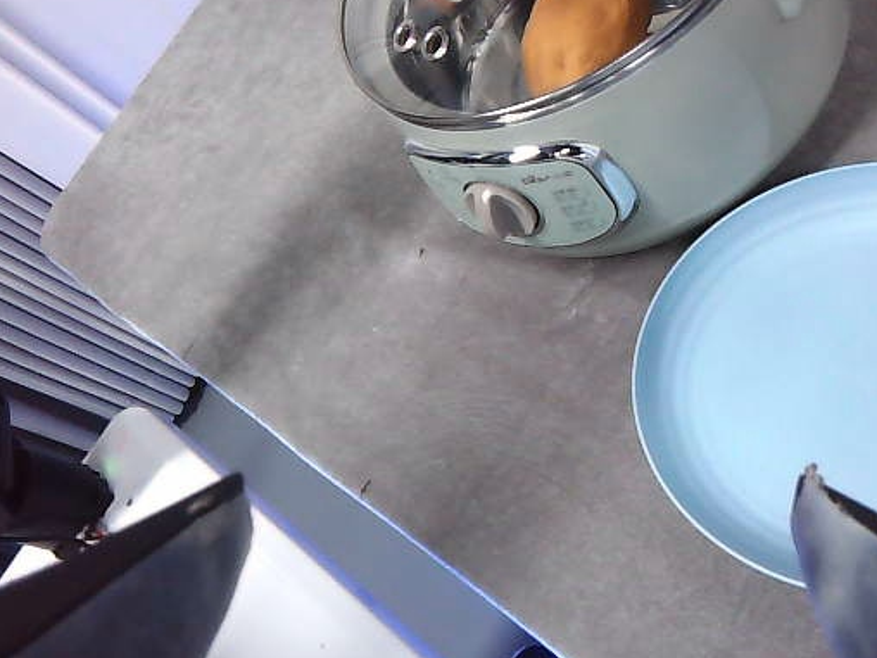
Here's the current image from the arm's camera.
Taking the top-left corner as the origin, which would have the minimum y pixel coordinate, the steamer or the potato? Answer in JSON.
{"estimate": "the potato"}
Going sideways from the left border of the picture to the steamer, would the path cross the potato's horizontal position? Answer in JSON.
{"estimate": "yes"}
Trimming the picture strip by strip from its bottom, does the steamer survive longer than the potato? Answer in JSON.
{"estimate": "no"}
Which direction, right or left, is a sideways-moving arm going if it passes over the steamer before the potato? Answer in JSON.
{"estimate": "left"}
